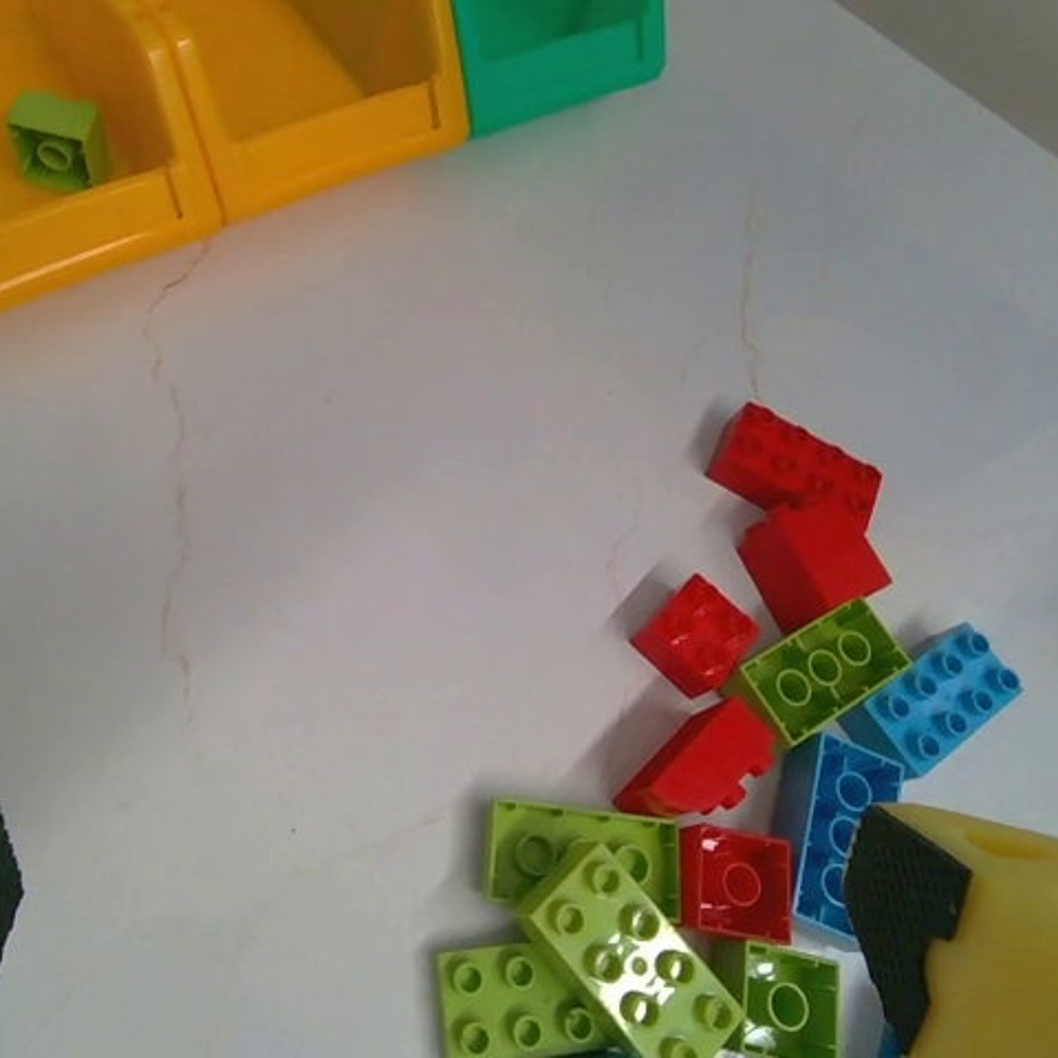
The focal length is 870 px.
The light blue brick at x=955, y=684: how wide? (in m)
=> 0.030 meters
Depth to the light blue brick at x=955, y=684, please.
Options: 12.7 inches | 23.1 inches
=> 12.7 inches
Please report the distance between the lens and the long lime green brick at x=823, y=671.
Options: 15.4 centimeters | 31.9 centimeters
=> 31.9 centimeters
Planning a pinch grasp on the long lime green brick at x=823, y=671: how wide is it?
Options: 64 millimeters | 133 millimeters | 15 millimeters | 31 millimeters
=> 31 millimeters
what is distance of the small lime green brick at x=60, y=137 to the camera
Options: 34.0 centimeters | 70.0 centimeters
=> 34.0 centimeters
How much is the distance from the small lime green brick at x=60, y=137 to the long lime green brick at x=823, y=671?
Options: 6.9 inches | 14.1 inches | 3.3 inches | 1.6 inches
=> 14.1 inches
